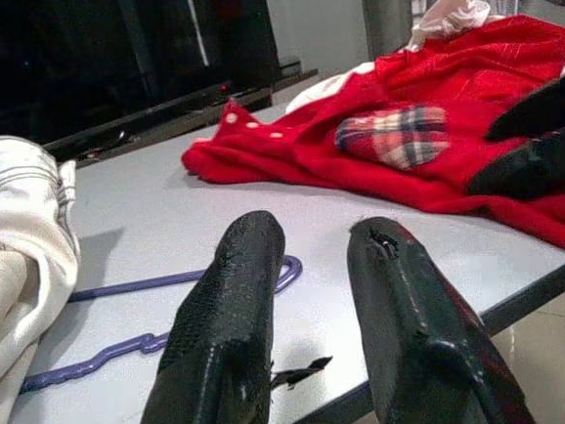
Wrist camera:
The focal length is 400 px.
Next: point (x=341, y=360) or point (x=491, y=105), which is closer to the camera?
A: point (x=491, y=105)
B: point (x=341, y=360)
B

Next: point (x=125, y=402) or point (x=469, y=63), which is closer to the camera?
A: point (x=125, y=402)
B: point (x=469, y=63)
A

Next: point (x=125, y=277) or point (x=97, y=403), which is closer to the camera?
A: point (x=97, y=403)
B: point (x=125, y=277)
A

